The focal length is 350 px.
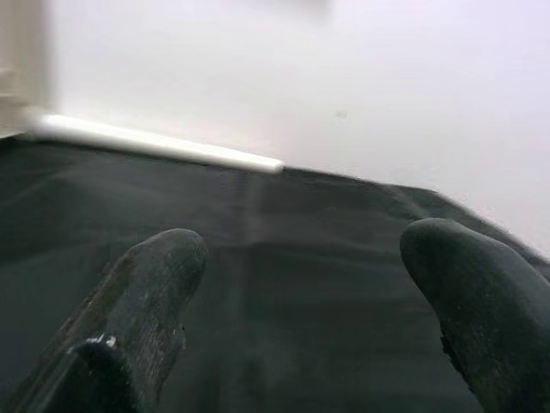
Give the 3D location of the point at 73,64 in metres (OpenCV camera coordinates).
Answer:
(-0.307, -0.204, 0.528)

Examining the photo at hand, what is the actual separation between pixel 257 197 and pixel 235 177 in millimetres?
80

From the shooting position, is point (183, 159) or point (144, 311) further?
point (183, 159)

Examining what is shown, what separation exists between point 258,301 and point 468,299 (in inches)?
7.67

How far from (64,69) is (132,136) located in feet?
0.48

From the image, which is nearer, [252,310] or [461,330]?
[461,330]

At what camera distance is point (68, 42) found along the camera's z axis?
1.703 ft

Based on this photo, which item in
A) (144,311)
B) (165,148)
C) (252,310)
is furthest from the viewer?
(165,148)

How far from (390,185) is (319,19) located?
327 mm

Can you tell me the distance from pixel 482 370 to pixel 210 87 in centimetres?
56.1

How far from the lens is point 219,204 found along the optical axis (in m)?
0.43

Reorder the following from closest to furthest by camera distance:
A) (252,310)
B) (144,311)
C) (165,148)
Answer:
(144,311) → (252,310) → (165,148)

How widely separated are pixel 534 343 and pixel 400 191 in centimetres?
62.9

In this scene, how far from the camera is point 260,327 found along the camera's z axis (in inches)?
8.91

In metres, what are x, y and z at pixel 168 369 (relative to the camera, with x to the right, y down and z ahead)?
(-0.024, 0.038, 0.077)

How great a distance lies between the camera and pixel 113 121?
0.56 metres

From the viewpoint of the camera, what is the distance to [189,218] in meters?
0.37

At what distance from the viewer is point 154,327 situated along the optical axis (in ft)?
0.22

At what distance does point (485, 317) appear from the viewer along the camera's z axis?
0.221ft

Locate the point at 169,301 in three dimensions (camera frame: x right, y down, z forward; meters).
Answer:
(-0.022, 0.022, 0.074)

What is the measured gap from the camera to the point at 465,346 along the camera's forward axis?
0.239 feet

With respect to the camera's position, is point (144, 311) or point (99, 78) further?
point (99, 78)

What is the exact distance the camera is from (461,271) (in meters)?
0.07
